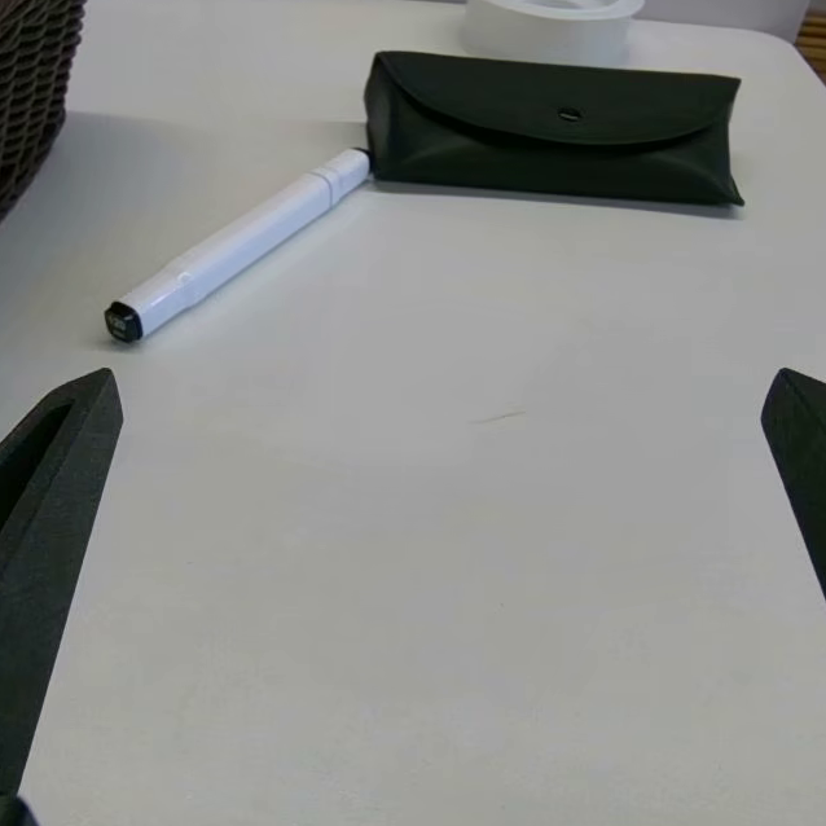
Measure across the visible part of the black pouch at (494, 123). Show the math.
Actual size ≈ 17.7 cm
Edge pixels: (367, 114), (727, 141)
Apparent size = √((727 - 367)² + (141 - 114)²) = 361 px
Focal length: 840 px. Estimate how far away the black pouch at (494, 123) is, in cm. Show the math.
Depth = focal length · actual size / apparent size = 840 · 17.7 / 361 = 41.2 cm
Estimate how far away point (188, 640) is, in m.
0.24
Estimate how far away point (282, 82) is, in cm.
48.6
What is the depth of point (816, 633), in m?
0.25
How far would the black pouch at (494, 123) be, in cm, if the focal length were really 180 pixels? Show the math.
Depth = focal length · actual size / apparent size = 180 · 17.7 / 361 = 8.8 cm
